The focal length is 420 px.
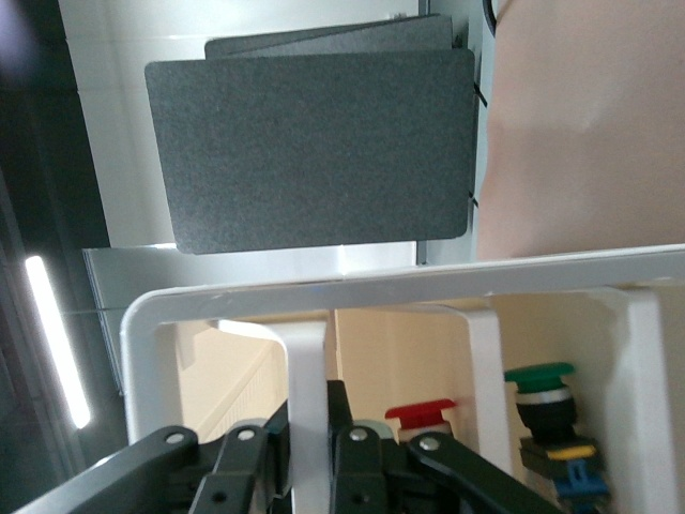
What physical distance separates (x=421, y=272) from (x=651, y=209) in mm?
218

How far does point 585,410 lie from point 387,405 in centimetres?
10.2

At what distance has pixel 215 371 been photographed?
220 mm

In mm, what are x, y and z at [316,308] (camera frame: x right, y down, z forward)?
(-11, 18, 156)

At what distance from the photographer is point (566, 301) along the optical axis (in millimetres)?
215

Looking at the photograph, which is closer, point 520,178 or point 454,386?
point 454,386

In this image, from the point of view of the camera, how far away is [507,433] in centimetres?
16.4

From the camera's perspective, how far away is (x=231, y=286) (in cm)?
15.5

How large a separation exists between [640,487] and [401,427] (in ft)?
0.34

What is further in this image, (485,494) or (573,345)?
(573,345)

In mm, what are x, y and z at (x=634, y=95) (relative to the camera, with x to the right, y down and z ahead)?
(202, -116, 288)

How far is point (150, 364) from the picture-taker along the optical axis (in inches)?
6.03

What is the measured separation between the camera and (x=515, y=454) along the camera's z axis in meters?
0.23

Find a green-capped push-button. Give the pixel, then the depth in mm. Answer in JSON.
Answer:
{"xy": [542, 377], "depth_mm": 220}

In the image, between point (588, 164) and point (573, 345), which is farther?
point (588, 164)

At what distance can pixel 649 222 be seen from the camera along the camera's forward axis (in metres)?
0.28

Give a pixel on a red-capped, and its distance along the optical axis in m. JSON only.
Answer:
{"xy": [434, 411], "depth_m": 0.217}

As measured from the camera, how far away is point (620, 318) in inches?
6.88

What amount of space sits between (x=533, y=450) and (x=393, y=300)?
0.13 m
